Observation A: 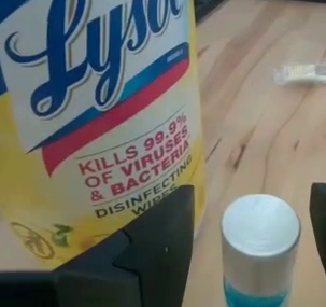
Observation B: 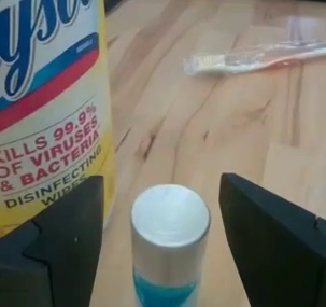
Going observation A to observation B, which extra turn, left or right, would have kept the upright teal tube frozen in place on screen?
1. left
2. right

1. left

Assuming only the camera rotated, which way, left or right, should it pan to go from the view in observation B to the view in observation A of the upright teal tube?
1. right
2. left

2. left

